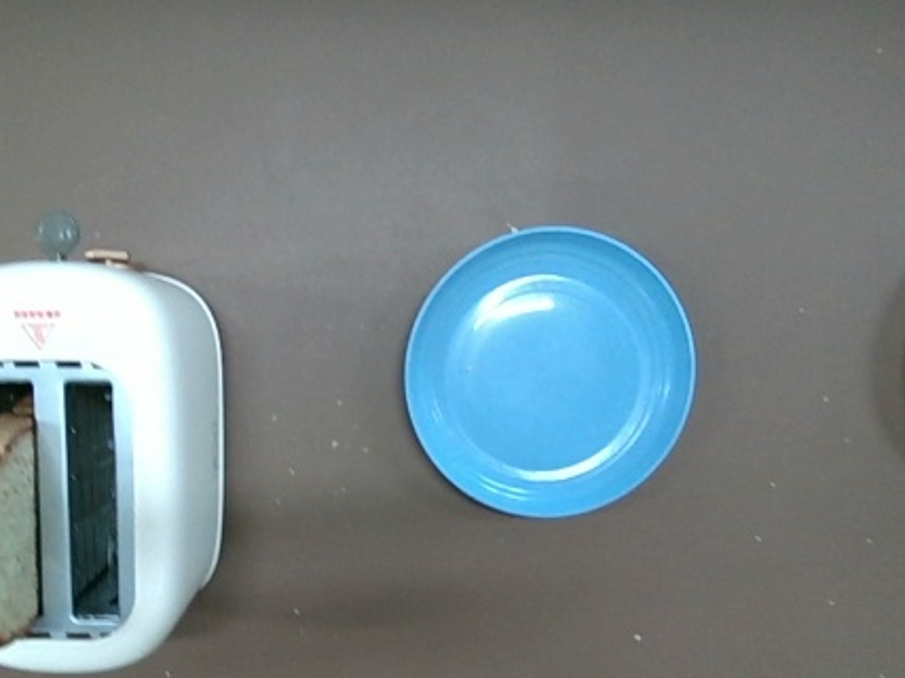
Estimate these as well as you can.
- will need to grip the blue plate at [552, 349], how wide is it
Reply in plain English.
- 19.6 cm or so.
